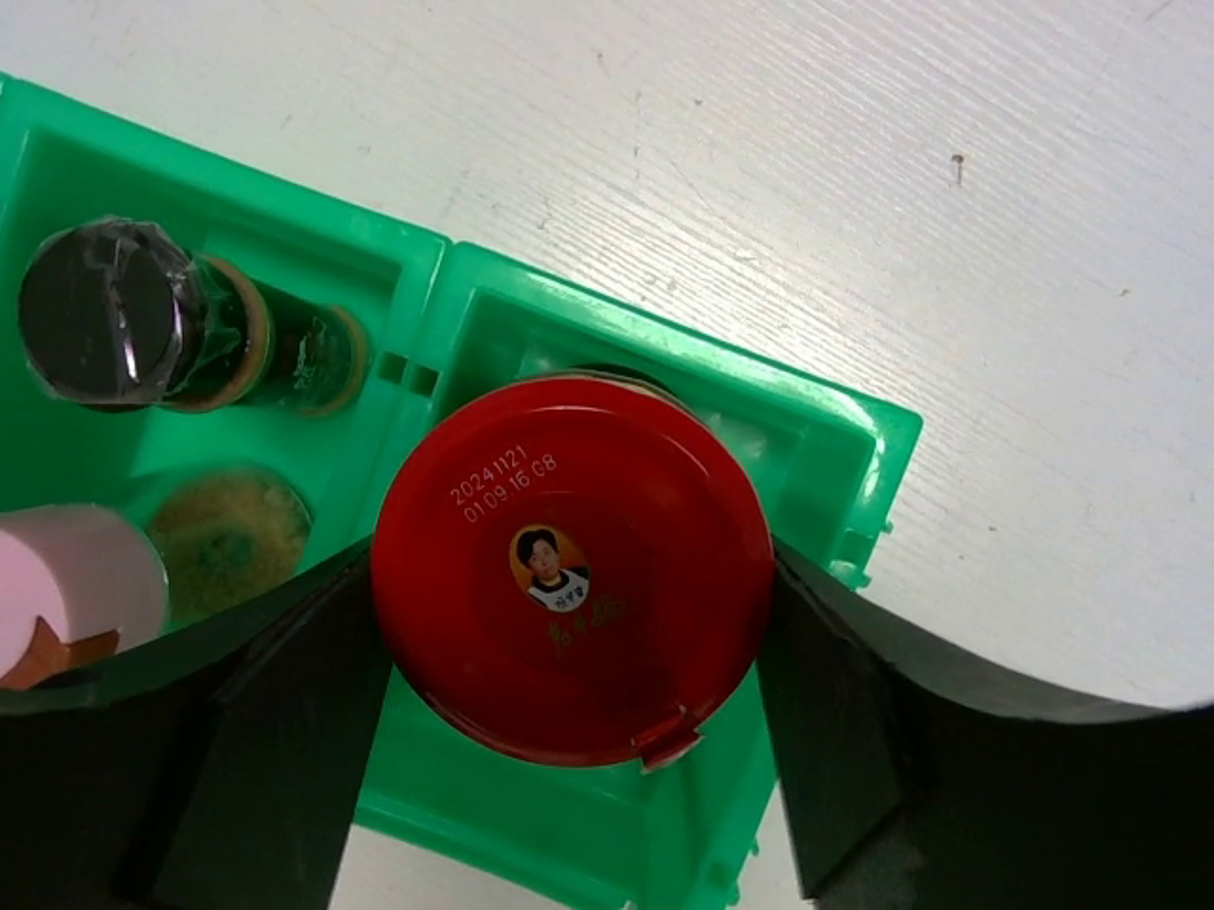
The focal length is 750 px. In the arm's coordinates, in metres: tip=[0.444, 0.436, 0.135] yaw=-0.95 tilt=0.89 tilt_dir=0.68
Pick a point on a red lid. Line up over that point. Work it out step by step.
Red lid: at (571, 550)
Where the gripper would land: (576, 548)
Gap right in the image ≈ 0.004 m
Gap up in the image ≈ 0.003 m
Image right, in the arm's axes = (cos(yaw), sin(yaw)) = (cos(-0.95), sin(-0.95)) = (0.582, -0.813)
Image up, in the arm's axes = (-sin(yaw), cos(yaw)) = (0.813, 0.582)
Move = gap right · image right + gap up · image up = 0.004 · (0.582, -0.813) + 0.003 · (0.813, 0.582) = (0.005, -0.002) m
Target = tip + move = (0.444, 0.436) + (0.005, -0.002) = (0.449, 0.434) m
Distance to move = √(0.005² + (-0.002)²) = 0.005 m
Lined up before the move (within 0.02 m)? 0.005 < 0.02, so yes
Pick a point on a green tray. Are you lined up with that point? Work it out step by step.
Green tray: at (461, 321)
Where the gripper would land: (576, 548)
Gap right in the image ≈ -0.031 m
Gap up in the image ≈ 0.051 m
Image right, in the arm's axes = (cos(yaw), sin(yaw)) = (cos(-0.95), sin(-0.95)) = (0.582, -0.813)
Image up, in the arm's axes = (-sin(yaw), cos(yaw)) = (0.813, 0.582)
Move = gap right · image right + gap up · image up = -0.031 · (0.582, -0.813) + 0.051 · (0.813, 0.582) = (0.023, 0.055) m
Target = tip + move = (0.444, 0.436) + (0.023, 0.055) = (0.467, 0.491) m
Distance to move = √(0.023² + 0.055²) = 0.060 m
Lined up (within 0.02 m)? 0.060 ≥ 0.02, so no
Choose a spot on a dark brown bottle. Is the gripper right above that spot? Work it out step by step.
Dark brown bottle: at (133, 321)
Where the gripper would land: (576, 548)
Gap right in the image ≈ -0.094 m
Gap up in the image ≈ 0.046 m
Image right, in the arm's axes = (cos(yaw), sin(yaw)) = (cos(-0.95), sin(-0.95)) = (0.582, -0.813)
Image up, in the arm's axes = (-sin(yaw), cos(yaw)) = (0.813, 0.582)
Move = gap right · image right + gap up · image up = -0.094 · (0.582, -0.813) + 0.046 · (0.813, 0.582) = (-0.017, 0.103) m
Target = tip + move = (0.444, 0.436) + (-0.017, 0.103) = (0.427, 0.539) m
Distance to move = √((-0.017)² + 0.103²) = 0.104 m
Lined up (within 0.02 m)? 0.104 ≥ 0.02, so no
